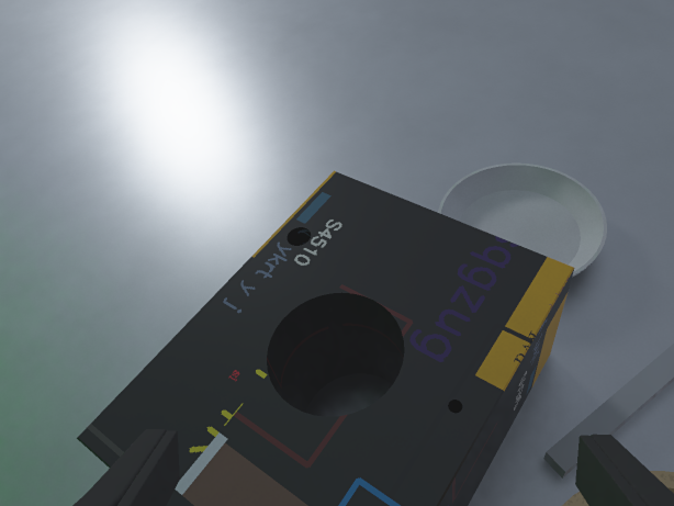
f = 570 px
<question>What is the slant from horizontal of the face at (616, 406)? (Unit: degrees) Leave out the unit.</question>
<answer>0</answer>
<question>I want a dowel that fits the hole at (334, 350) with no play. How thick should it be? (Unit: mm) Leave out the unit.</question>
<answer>45</answer>
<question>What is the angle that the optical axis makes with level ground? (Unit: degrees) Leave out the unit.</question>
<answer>50</answer>
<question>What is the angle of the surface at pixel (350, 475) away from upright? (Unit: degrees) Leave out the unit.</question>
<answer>90</answer>
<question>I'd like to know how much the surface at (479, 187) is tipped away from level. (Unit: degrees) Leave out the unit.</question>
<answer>43</answer>
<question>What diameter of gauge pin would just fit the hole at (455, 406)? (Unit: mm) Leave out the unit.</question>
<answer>4</answer>
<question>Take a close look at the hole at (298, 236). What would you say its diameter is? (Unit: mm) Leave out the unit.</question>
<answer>9</answer>
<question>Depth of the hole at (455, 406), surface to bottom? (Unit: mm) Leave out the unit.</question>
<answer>8</answer>
